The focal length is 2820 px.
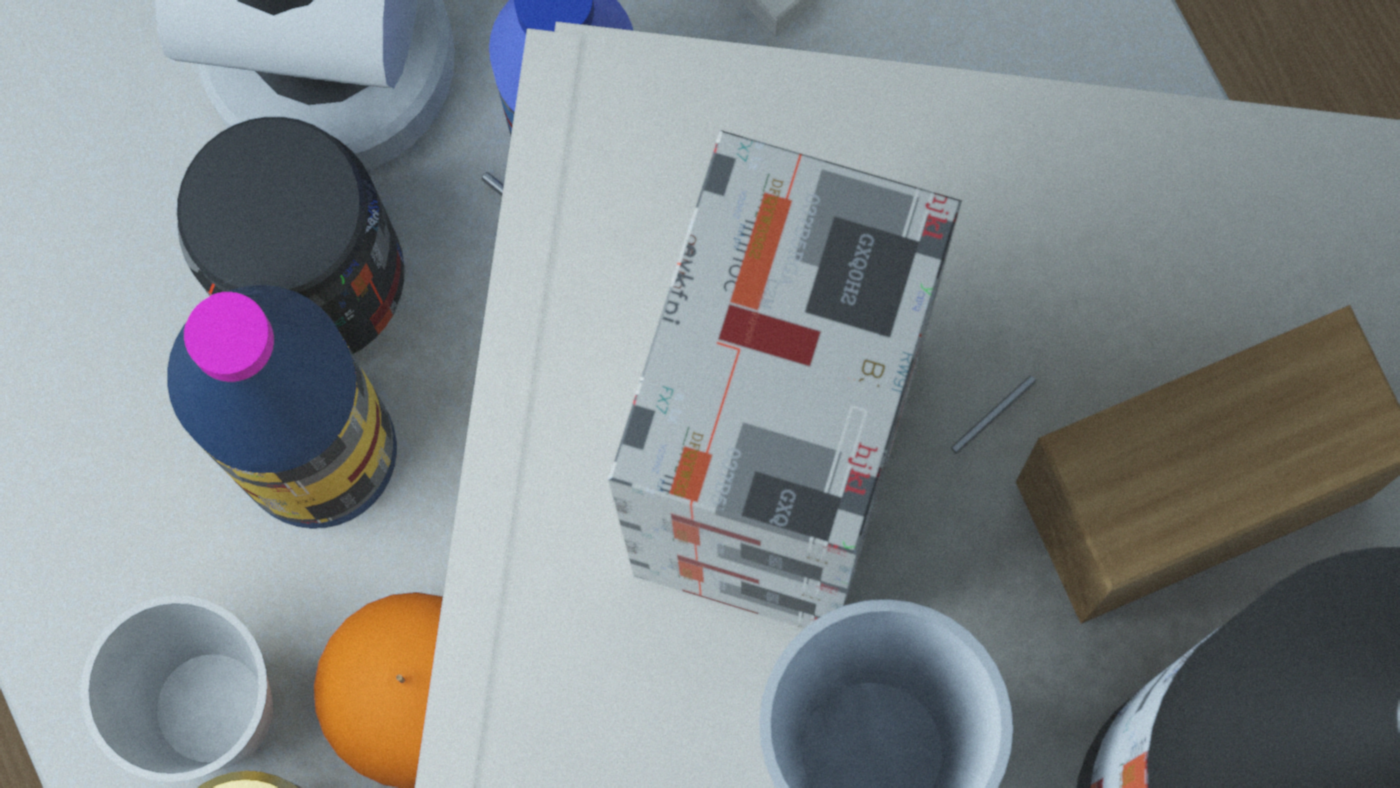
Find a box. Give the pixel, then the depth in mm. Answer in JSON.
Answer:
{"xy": [778, 379], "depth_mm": 695}

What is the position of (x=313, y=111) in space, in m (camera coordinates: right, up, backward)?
(-0.167, 0.122, -1.220)

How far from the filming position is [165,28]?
3.702ft

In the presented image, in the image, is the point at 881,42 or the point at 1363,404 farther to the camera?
the point at 881,42

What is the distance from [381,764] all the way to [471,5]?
1.149 ft

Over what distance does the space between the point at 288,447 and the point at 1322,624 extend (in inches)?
21.86

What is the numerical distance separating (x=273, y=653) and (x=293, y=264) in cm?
18.4

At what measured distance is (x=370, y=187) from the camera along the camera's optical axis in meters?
1.148

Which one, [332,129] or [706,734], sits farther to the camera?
[332,129]

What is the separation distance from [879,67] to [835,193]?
0.188 m

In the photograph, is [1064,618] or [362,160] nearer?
[1064,618]

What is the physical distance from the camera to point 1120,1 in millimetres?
1262

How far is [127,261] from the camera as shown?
4.080ft

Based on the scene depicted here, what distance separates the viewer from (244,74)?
1224 mm

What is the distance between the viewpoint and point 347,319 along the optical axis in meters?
1.176

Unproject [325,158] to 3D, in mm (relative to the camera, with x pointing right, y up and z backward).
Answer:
(-150, 95, -1131)

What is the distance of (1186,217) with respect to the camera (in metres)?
0.872

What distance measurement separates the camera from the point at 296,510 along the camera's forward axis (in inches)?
46.09
